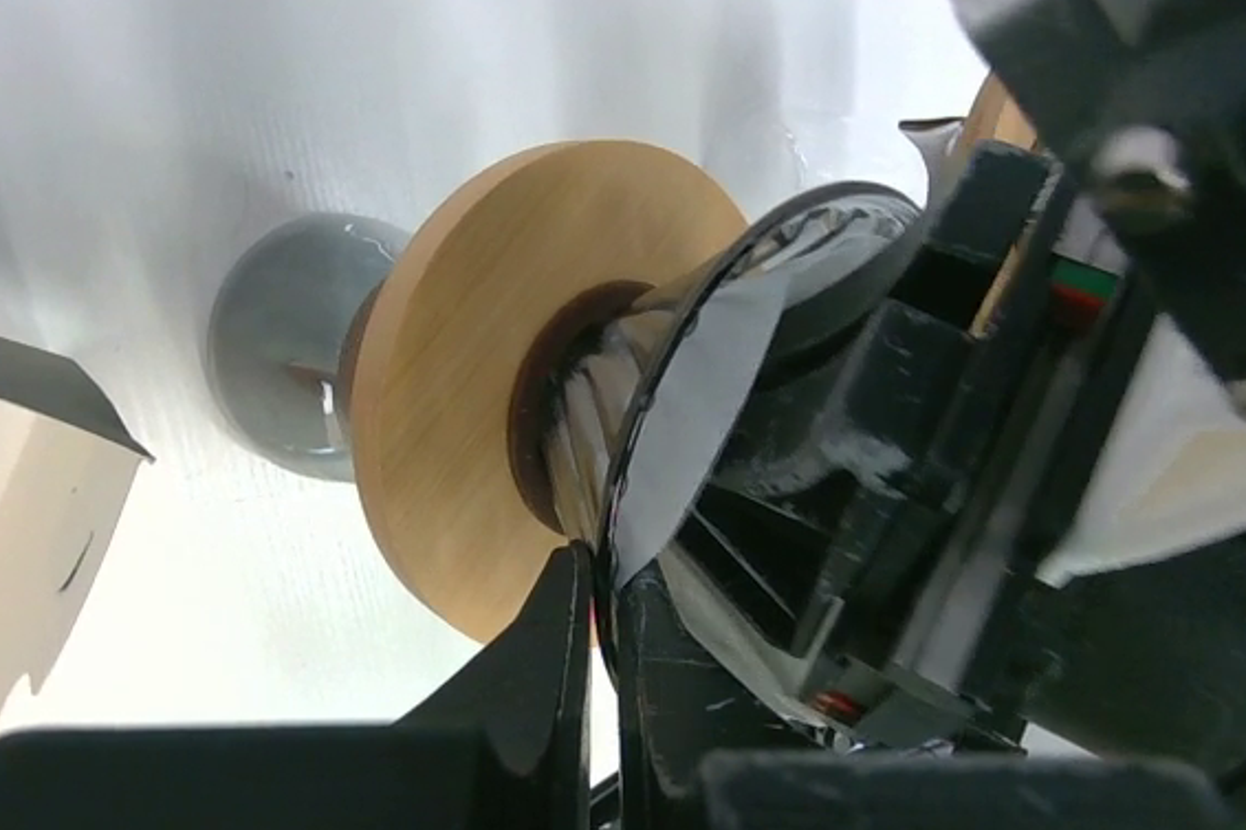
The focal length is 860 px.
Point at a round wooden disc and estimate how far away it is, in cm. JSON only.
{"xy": [560, 221], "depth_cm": 17.5}
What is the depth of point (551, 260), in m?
0.177
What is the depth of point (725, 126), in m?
0.407
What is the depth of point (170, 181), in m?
0.252
